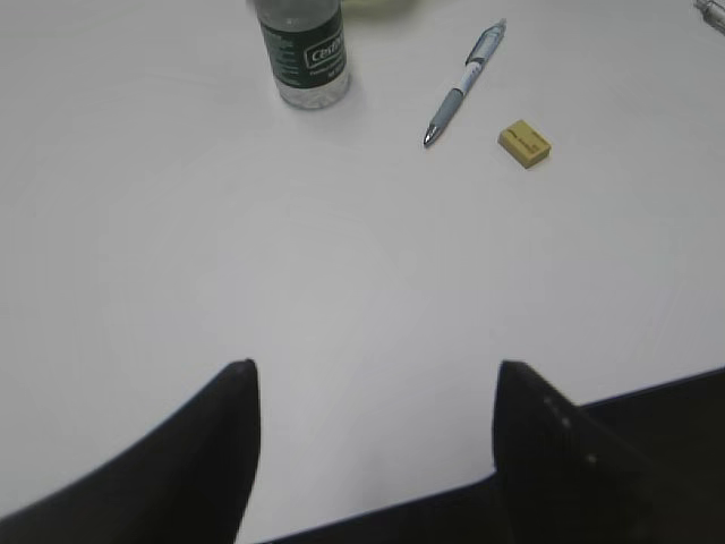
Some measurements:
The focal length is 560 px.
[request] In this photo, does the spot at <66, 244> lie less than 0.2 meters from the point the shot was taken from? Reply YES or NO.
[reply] NO
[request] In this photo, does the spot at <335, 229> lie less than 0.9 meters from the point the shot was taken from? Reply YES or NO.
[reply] YES
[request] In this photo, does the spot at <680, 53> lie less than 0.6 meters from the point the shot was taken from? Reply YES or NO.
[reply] YES
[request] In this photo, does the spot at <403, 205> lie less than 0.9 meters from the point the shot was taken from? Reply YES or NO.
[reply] YES
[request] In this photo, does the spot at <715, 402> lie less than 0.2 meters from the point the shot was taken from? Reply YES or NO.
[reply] NO
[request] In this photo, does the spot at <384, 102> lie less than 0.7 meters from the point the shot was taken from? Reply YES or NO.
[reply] YES
